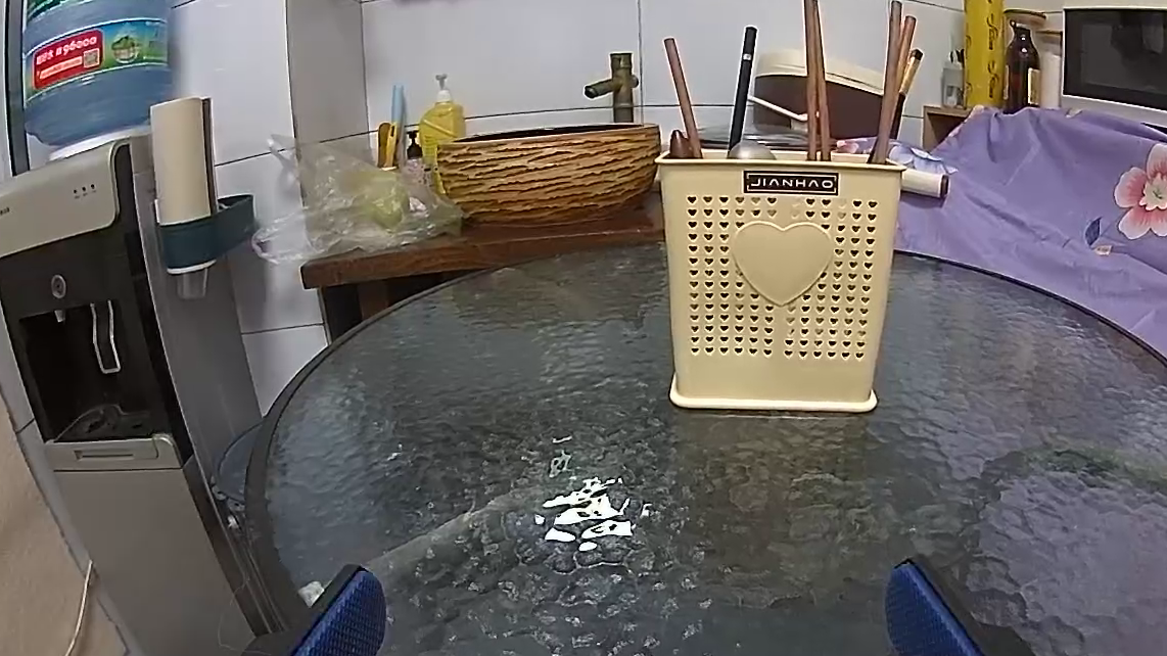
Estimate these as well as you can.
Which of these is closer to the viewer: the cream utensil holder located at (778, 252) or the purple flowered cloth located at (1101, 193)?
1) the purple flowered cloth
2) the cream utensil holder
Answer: 2) the cream utensil holder
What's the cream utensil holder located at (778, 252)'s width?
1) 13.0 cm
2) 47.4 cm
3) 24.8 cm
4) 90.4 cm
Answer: 1) 13.0 cm
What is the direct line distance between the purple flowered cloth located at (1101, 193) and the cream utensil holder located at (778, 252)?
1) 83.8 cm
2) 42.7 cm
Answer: 1) 83.8 cm
